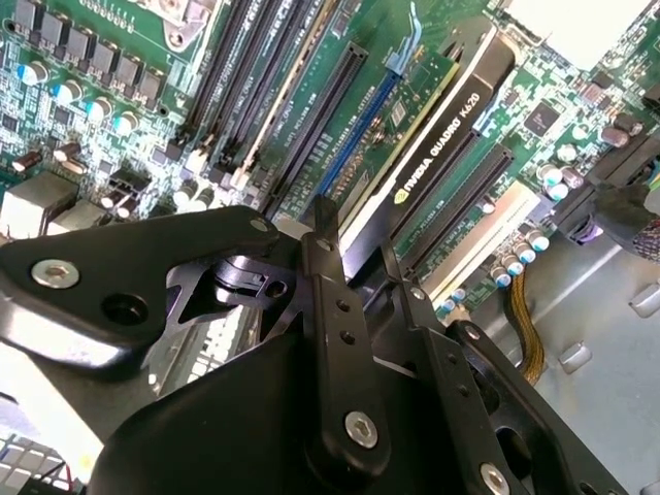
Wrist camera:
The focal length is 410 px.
Prompt: Can you tell how far pixel x=536, y=221 is from the camera?
Options: 103 millimetres | 203 millimetres | 400 millimetres
Response: 203 millimetres

Prompt: I'd like the distance from the camera to pixel x=429, y=277.
Options: 223 millimetres | 482 millimetres
Response: 223 millimetres

Prompt: Please report the distance between the lens and pixel x=139, y=90.
Options: 92 millimetres | 173 millimetres | 49 millimetres | 26 millimetres
Response: 173 millimetres

Prompt: How far do you reckon pixel x=590, y=83 is from pixel x=429, y=277?
Options: 508 millimetres | 189 millimetres | 116 millimetres | 310 millimetres
Response: 116 millimetres

Prompt: Work out which of pixel x=270, y=403 and pixel x=625, y=411 is closer to the camera.
Options: pixel x=625, y=411 | pixel x=270, y=403
Response: pixel x=270, y=403

